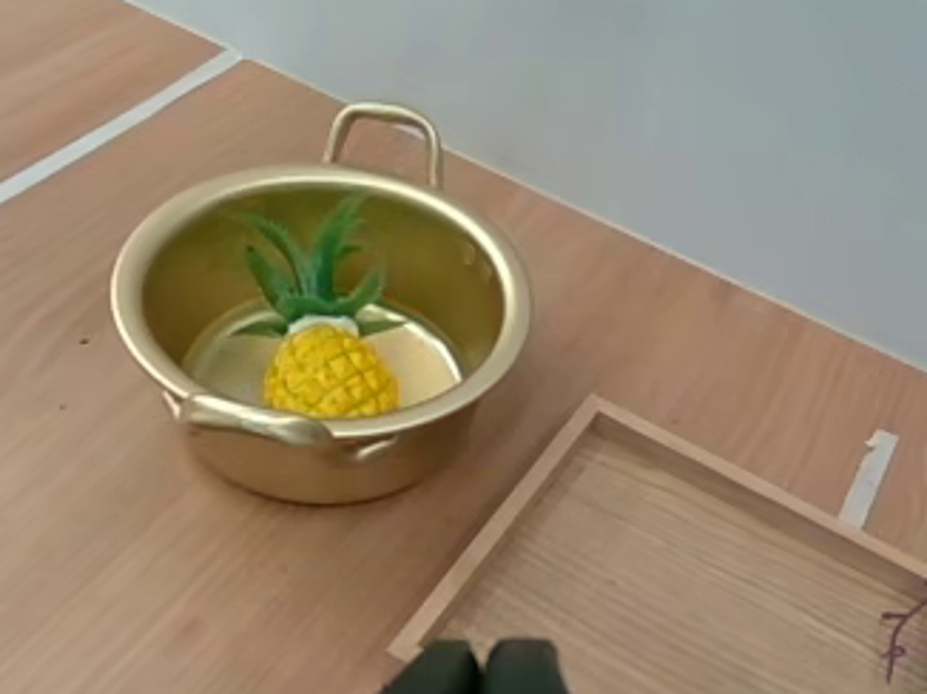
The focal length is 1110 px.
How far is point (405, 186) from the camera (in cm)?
50.6
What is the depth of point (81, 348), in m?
0.49
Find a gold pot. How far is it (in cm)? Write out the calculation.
Position in the image: (456, 285)
Endpoints: (242, 175), (428, 471)
Size in pixels = sqrt((428 - 242)**2 + (471 - 175)**2) = 350 px
Actual size ~ 15.8 cm
Distance from the camera = focal length * actual size / size in pixels = 1110 * 15.8 / 350 = 50.1 cm
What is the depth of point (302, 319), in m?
0.46
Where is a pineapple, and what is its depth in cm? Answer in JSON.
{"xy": [325, 371], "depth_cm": 43.4}
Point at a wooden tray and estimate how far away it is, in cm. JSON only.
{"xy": [709, 607], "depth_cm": 45.1}
